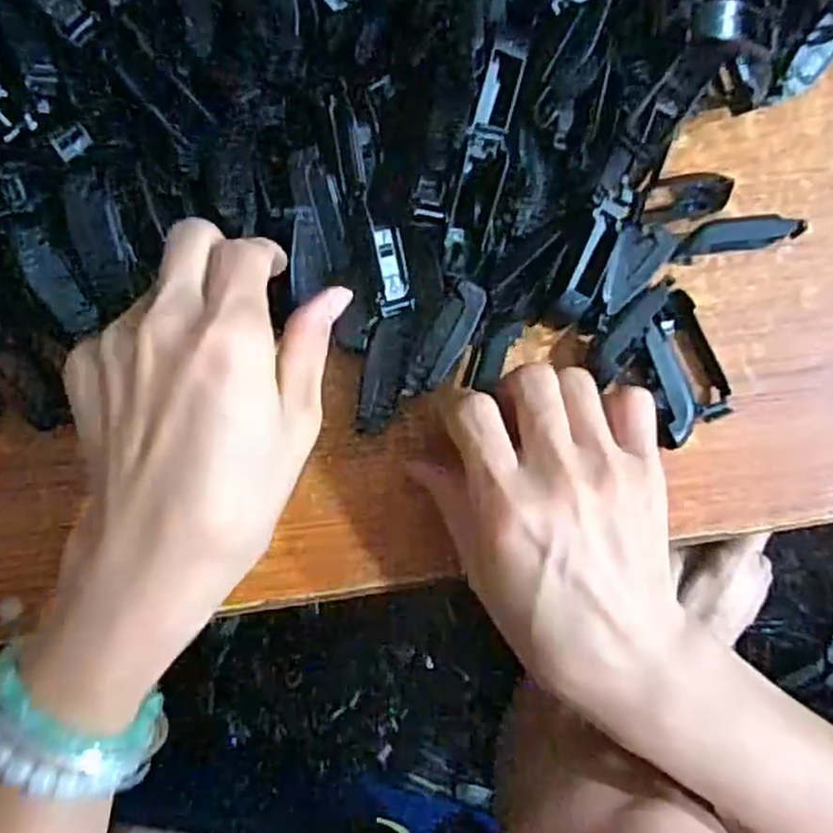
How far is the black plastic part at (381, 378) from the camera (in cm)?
30.8
